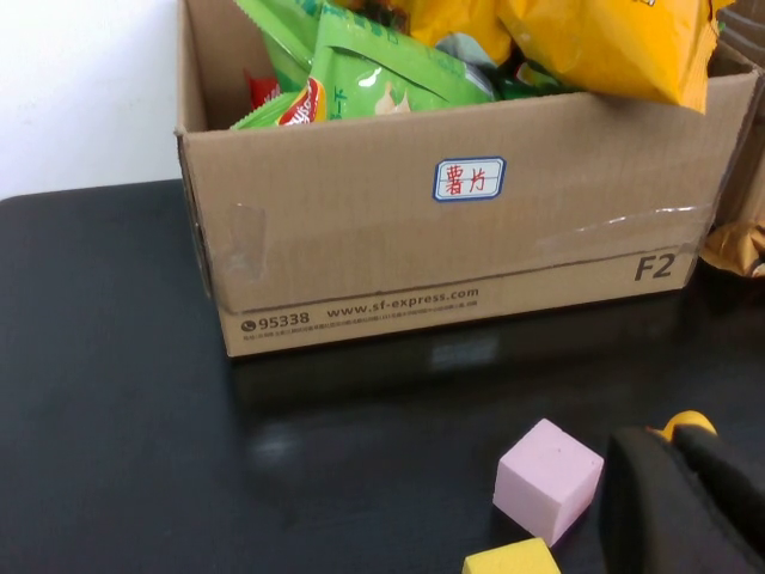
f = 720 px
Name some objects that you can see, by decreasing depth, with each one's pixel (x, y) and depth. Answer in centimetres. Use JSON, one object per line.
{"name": "brown shiny wrapper", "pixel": [738, 248], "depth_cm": 50.2}
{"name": "green chip bag", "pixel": [530, 79], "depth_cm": 42.7}
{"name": "yellow chip bag", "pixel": [471, 31], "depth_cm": 41.4}
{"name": "green chip bag", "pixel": [289, 28], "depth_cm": 39.5}
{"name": "cardboard box", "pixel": [332, 231], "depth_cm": 39.4}
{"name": "green chip bag", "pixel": [362, 67], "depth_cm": 37.3}
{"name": "green chip bag", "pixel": [268, 114], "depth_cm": 35.6}
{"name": "yellow chip bag", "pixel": [658, 50], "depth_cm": 34.0}
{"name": "pink cube", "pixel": [549, 478], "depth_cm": 33.9}

